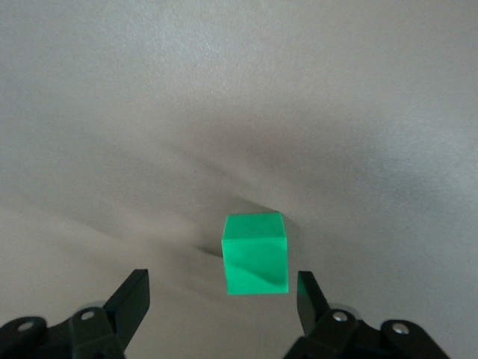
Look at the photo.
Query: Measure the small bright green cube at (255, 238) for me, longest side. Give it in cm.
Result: 4.7
